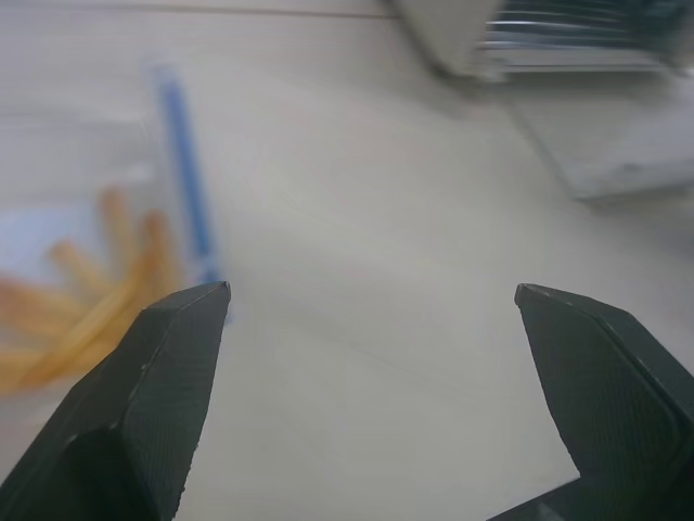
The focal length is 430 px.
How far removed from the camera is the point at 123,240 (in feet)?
0.664

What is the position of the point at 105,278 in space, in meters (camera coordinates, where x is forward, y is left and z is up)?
(0.192, 0.109, -0.007)

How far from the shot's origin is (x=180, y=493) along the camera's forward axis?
6.9 cm

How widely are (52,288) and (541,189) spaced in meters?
0.280

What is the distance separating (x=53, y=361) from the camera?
171 millimetres

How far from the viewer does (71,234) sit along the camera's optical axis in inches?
7.86

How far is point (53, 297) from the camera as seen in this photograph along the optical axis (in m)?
0.184

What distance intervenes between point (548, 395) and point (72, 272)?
196 millimetres

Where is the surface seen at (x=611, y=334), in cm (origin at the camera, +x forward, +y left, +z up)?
(7.0, -4.3, -1.2)

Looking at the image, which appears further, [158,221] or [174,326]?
[158,221]

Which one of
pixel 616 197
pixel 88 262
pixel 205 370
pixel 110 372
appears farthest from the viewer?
pixel 616 197

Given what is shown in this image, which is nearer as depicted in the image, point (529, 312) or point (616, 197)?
point (529, 312)

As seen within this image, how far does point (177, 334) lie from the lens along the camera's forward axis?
0.072 m

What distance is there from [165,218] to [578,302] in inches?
7.45

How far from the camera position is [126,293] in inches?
7.49

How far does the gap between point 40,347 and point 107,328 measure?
0.026 meters

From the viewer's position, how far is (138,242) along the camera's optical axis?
20.3 cm

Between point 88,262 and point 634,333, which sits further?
point 88,262

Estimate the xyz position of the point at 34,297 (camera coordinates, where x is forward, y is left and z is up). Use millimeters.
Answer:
(182, 135, -16)

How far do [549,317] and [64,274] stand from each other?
197 millimetres

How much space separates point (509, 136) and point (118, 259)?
0.849 feet

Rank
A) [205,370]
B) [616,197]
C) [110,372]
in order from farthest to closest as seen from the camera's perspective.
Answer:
[616,197] → [205,370] → [110,372]

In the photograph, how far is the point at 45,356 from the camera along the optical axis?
0.172m
